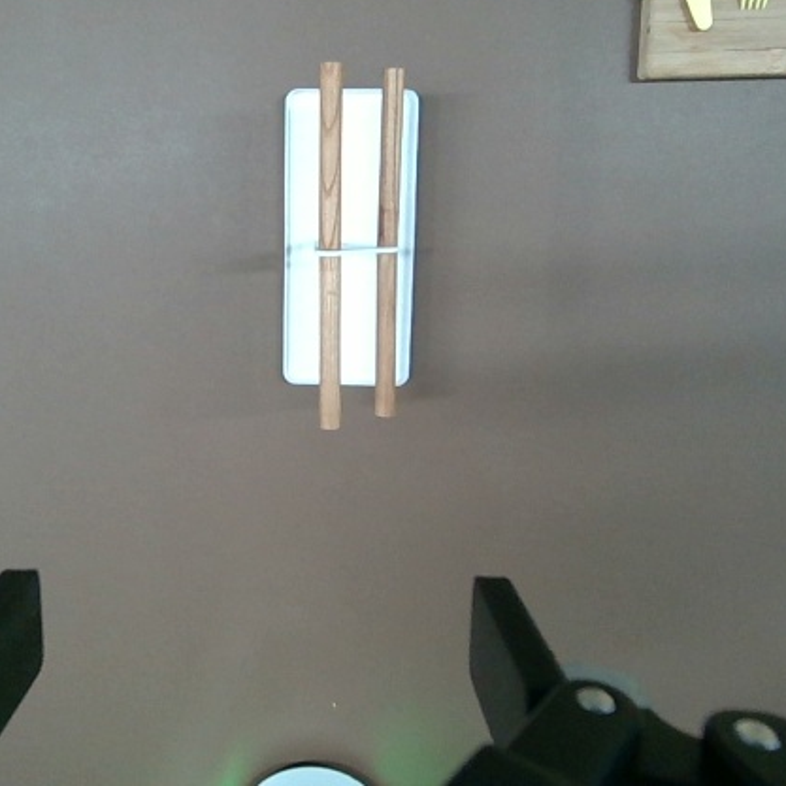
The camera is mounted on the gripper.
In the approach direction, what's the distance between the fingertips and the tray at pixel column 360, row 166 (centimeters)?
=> 39.6 centimeters
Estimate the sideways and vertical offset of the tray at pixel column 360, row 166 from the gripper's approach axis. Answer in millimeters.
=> right 52 millimeters / up 159 millimeters
